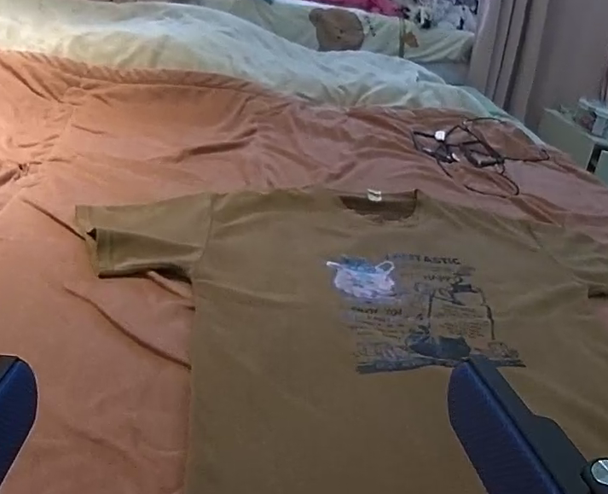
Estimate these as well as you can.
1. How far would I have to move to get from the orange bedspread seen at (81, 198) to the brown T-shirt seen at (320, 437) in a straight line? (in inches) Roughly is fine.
Close to 18 inches.
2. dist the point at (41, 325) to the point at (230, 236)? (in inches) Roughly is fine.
That's roughly 10 inches.
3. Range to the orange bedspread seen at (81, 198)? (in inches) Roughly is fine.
It's 26 inches away.
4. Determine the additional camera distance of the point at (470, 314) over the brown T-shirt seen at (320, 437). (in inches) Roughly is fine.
Depth difference is 7 inches.
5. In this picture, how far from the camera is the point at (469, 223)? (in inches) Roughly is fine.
Estimated at 30 inches.
